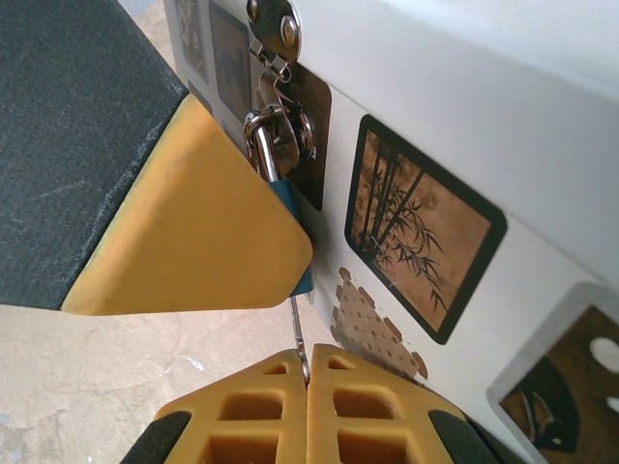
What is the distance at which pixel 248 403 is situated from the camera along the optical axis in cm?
7.4

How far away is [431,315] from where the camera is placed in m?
0.062

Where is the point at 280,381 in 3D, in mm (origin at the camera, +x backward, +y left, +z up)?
(-75, 5, -30)

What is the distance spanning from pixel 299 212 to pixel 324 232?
0.011 m

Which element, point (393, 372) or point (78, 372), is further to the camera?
point (78, 372)

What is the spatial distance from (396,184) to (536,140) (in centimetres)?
2.3

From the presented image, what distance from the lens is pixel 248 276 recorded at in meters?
0.070

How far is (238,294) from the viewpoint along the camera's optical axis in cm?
7.0

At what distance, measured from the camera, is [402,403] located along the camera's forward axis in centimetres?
6.7

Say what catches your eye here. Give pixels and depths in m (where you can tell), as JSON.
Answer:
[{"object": "blue padlock", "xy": [288, 205]}, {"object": "key", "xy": [298, 324]}, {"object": "white box", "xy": [464, 87], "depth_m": 0.042}, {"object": "metal hasp", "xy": [276, 29]}]

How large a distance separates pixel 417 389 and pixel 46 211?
0.068m

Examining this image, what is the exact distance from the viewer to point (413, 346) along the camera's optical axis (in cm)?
7.1

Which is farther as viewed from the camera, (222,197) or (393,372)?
(393,372)

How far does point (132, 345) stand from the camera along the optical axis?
23.9cm

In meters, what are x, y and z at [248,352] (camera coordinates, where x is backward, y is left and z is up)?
(-0.206, 0.032, -0.066)

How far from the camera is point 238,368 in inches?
7.99

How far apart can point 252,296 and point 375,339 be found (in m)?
0.030

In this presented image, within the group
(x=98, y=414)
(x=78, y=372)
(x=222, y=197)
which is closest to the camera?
(x=222, y=197)
